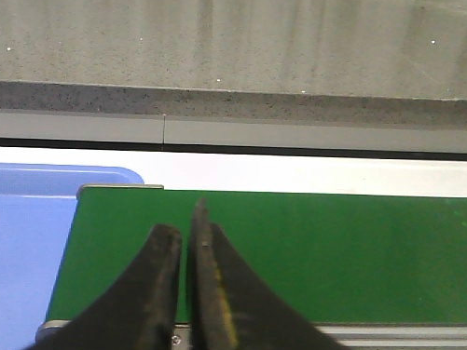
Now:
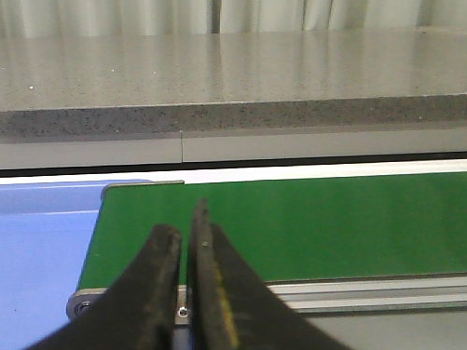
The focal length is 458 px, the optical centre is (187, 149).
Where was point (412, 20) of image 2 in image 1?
out of view
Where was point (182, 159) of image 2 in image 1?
[162, 140]
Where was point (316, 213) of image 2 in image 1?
[290, 238]
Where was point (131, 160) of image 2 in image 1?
[111, 138]
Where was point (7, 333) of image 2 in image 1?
out of view
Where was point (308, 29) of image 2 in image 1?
out of view
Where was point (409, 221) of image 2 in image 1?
[379, 255]
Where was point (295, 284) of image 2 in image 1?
hidden
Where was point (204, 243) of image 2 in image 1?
on the gripper
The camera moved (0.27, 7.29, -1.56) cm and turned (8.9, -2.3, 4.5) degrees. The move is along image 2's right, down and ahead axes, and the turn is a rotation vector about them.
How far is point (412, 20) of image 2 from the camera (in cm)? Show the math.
Match in image 1: out of view, so can't triangulate
Estimated depth ≈ 112.2 cm
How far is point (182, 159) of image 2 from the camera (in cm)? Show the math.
Match in image 1: (162, 140)
Lens distortion: small
Corrected for the turn = (162, 140) rotated by (-8.9, 2.3, -4.5) degrees = (182, 213)
Parallax in y = 213 - 159 = 54 px
Pixels from centre = 213 - 149 = 64 px
Depth = (focal length · move down - pixels from centre · move ahead) / parallax = (458 · 7.29 - 64 · (-1.56)) / 54 = (3338.82 - (-99.84)) / 54 = 3438.66 / 54 = 63.7 cm
